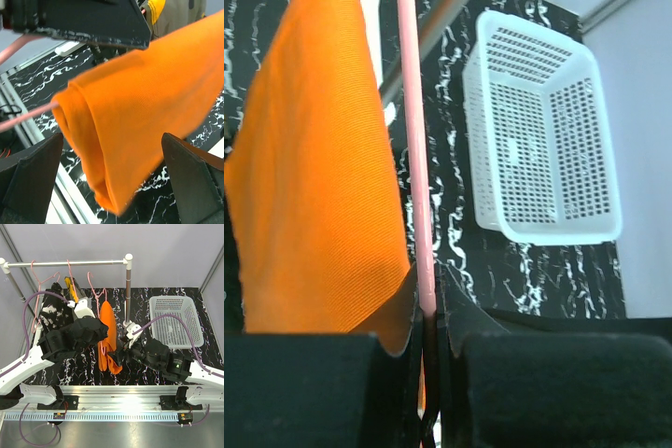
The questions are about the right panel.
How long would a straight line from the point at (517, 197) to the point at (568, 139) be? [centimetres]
Roughly 15.7 centimetres in a straight line.

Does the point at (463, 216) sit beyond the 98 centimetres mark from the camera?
no

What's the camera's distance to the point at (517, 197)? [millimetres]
637 millimetres, roughly.

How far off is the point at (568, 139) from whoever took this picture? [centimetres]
It's about 68.1 centimetres away.

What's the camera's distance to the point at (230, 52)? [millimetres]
Estimated at 439 millimetres.

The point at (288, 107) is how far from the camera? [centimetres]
It's roughly 21.1 centimetres from the lens.

